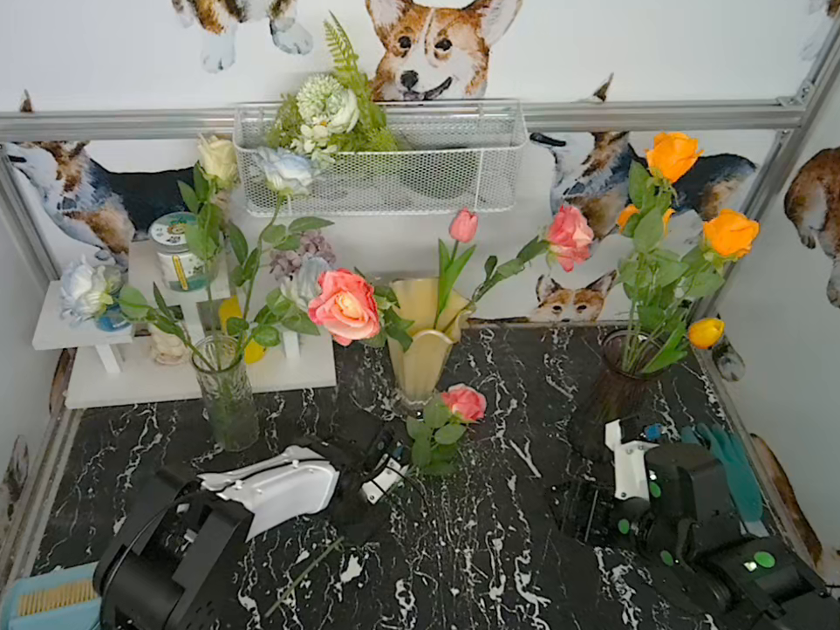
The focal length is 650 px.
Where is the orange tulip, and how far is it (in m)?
(704, 334), 0.807 m
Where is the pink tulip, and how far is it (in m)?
(462, 226), 0.905 m
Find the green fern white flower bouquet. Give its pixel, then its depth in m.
(335, 112), 0.789 m
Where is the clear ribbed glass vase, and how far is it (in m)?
(234, 419), 1.011 m
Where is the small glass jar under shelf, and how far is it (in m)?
(162, 349), 1.174 m
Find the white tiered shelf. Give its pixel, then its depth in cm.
(180, 331), 91.6 cm
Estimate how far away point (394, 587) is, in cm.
91.7
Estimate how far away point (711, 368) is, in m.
1.25
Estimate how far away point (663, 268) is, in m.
0.89
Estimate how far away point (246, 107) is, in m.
0.93
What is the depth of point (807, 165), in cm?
98.4
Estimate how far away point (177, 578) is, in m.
0.51
